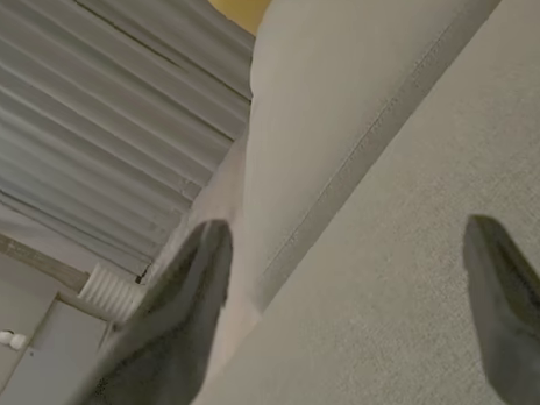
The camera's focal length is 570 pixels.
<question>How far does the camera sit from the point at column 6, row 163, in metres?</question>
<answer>4.134</answer>
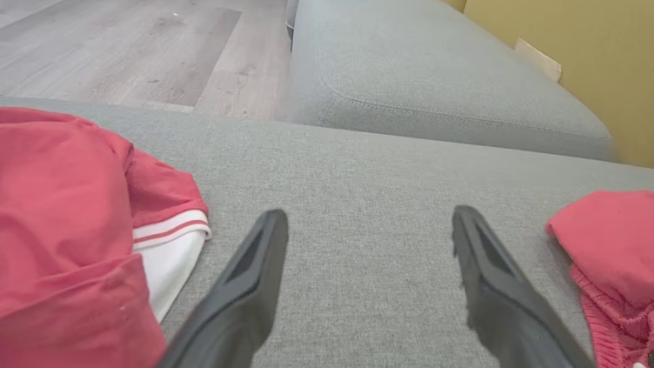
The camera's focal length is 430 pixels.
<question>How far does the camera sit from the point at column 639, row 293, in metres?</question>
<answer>0.225</answer>
